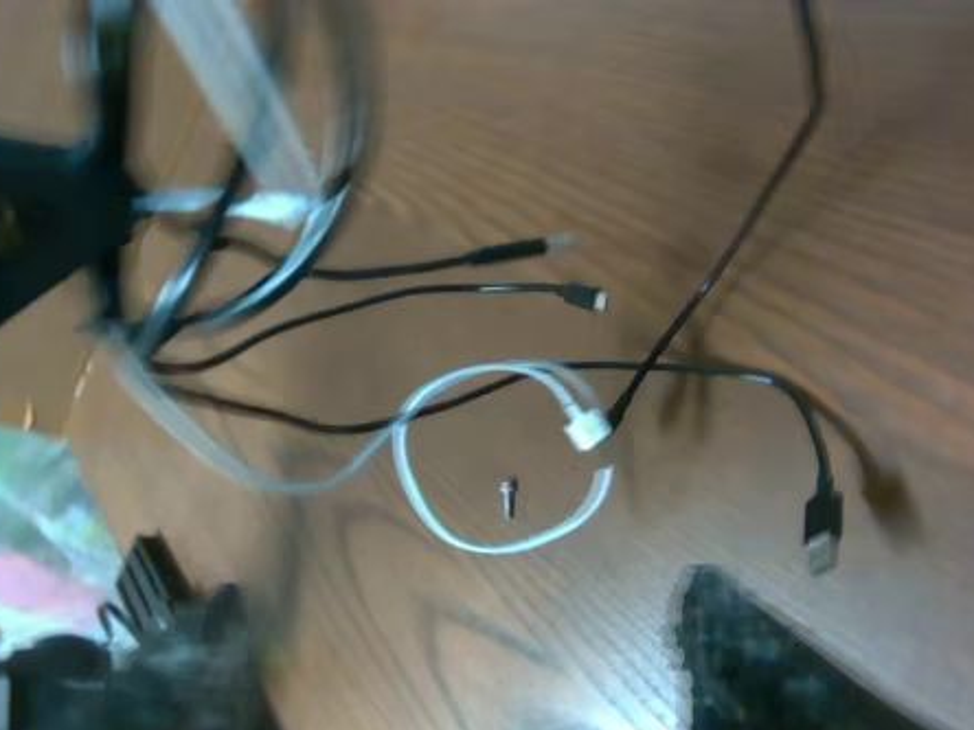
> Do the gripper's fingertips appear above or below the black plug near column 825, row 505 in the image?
below
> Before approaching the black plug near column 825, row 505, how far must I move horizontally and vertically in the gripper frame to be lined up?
16.0 centimeters right / 10.1 centimeters down
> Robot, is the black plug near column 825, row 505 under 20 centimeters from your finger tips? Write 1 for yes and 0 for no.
0
